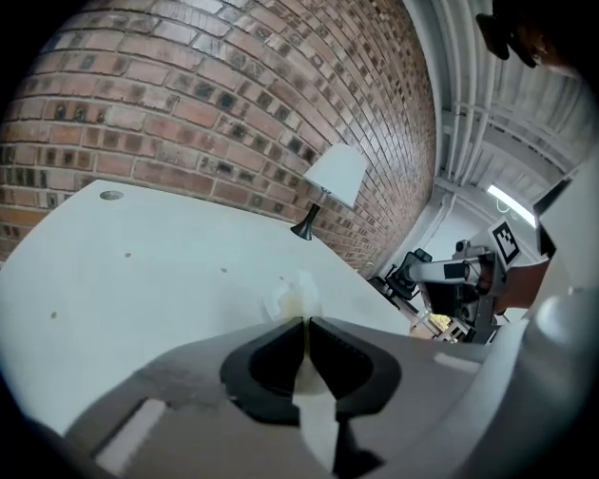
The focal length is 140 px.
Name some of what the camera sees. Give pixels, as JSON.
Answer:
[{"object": "tissue", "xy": [292, 296]}, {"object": "tabletop", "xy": [136, 272]}, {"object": "brick wall", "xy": [184, 102]}]

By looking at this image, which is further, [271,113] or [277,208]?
[277,208]

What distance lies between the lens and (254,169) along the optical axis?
1.455ft

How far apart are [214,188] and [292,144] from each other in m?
0.304

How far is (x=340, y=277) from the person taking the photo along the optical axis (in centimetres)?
40.5

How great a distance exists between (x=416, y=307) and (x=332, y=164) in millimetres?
3548

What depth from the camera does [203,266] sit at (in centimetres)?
19.4

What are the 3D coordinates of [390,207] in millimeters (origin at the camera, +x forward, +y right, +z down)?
(1286, 909, -328)

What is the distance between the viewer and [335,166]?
42.7cm

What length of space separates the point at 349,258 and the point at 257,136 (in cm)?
127.0

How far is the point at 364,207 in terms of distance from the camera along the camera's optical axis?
3.219 feet

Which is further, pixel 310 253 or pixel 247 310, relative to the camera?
pixel 310 253

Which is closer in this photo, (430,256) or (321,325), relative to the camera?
(321,325)

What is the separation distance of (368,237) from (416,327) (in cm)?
230.1

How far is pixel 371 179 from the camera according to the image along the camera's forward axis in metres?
0.840

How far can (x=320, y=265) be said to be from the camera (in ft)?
1.358

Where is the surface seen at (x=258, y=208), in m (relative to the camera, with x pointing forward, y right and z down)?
(0.534, -0.158, -0.119)

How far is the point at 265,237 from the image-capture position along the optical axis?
39.8 cm
